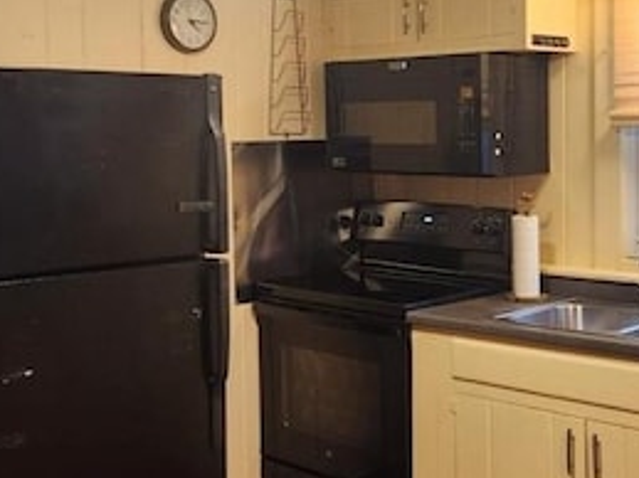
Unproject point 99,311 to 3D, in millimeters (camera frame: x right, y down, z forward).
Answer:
(-530, 174, 2585)

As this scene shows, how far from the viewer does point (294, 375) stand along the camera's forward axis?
153 inches

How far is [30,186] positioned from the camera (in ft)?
8.07

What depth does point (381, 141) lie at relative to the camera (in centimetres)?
390

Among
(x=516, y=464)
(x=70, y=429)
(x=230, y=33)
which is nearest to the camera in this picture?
(x=70, y=429)

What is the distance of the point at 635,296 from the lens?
3422 mm

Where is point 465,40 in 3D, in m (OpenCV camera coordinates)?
(0.52, -0.70, 3.65)

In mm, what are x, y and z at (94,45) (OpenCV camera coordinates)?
(-747, -650, 3516)

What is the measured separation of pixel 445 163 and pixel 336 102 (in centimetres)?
64

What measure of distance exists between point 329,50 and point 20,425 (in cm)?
221

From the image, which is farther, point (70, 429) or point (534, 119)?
point (534, 119)

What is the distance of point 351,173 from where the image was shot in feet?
14.1

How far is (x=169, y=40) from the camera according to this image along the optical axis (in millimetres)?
3714

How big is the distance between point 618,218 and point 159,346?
5.61 feet

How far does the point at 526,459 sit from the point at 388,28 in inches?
66.9

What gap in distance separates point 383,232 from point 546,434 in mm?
1332

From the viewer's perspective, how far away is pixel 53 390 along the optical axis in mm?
2517

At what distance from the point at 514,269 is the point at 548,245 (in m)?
0.21

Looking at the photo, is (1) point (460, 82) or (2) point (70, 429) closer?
(2) point (70, 429)

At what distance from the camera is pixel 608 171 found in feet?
11.8

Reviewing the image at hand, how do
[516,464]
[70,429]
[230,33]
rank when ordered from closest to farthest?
[70,429], [516,464], [230,33]

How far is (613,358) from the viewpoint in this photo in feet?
9.46

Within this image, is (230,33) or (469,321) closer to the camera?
(469,321)
